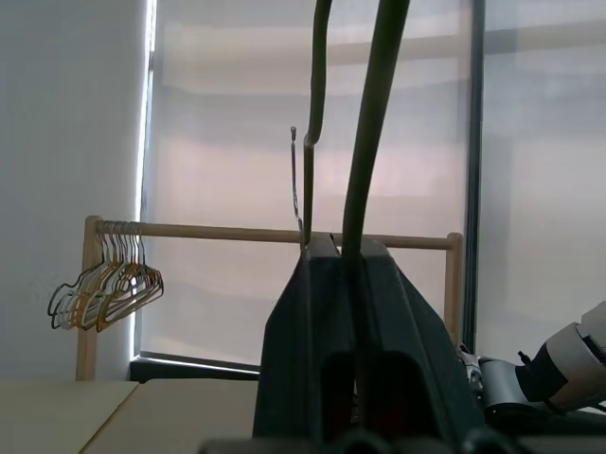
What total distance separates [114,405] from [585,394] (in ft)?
2.26

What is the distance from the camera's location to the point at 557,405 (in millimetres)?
366

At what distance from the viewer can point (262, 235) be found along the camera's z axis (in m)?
0.81

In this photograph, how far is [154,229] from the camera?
0.77m

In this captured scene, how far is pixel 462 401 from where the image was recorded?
0.06 meters

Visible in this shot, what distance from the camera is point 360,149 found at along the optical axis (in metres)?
0.07

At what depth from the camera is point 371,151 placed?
2.71 inches

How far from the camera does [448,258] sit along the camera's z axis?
2.553 ft

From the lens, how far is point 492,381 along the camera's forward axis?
0.39m

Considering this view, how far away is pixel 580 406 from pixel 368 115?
0.45 metres

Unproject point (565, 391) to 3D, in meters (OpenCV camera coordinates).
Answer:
(0.258, 0.162, 0.360)

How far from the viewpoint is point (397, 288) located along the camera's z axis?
0.07 metres

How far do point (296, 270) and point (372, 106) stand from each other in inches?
1.42

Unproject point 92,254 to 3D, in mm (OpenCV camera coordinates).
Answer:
(-429, 57, 756)

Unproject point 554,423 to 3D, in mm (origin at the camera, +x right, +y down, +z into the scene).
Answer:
(253, 198, 368)
